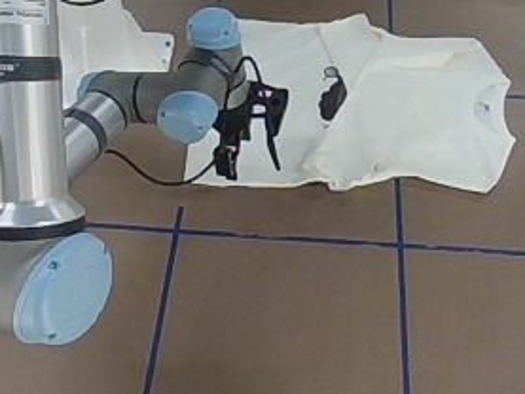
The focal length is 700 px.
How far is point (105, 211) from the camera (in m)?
1.27
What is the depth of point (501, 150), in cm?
135.5
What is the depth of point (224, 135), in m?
1.16
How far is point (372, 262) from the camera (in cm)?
121.3
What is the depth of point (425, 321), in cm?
114.7
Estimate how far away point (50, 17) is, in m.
0.65
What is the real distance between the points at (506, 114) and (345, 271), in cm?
52.1
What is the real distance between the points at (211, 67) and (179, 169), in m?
0.38
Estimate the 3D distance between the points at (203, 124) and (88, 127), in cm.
15.5
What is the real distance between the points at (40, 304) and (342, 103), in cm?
91.5
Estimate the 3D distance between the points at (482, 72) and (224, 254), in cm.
71.5
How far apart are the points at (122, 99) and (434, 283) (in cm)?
59.2
